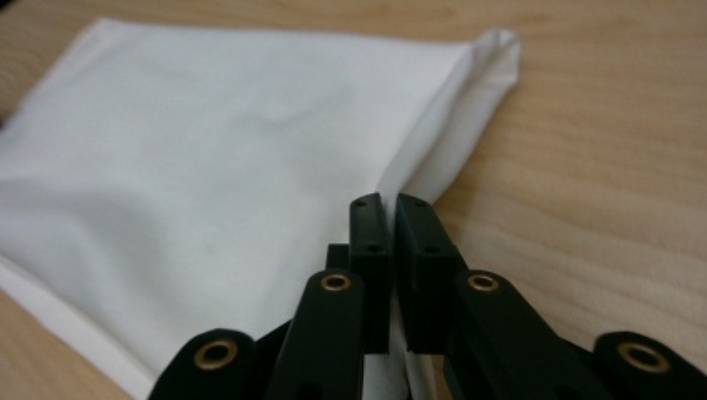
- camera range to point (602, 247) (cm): 12
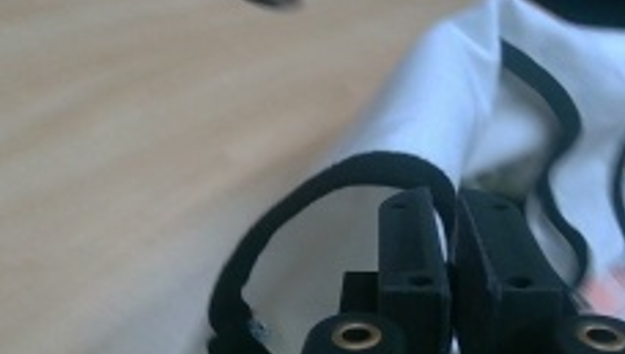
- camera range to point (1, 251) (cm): 21
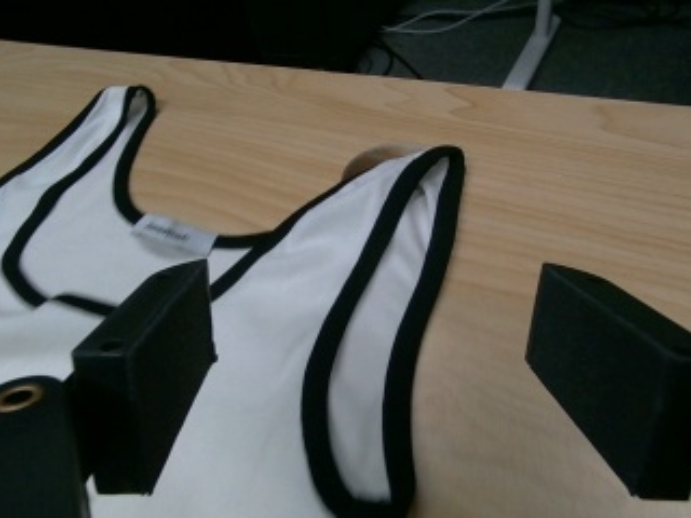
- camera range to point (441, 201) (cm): 22
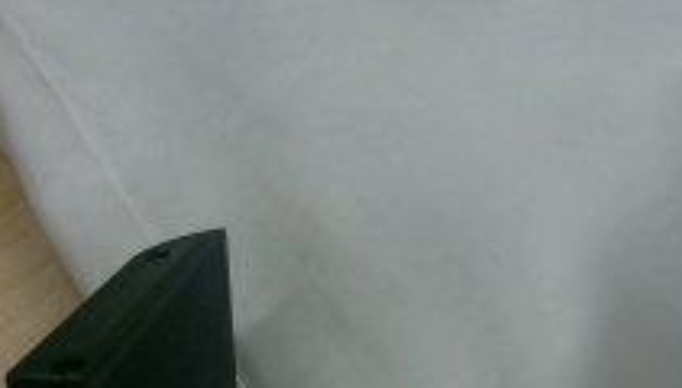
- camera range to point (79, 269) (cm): 10
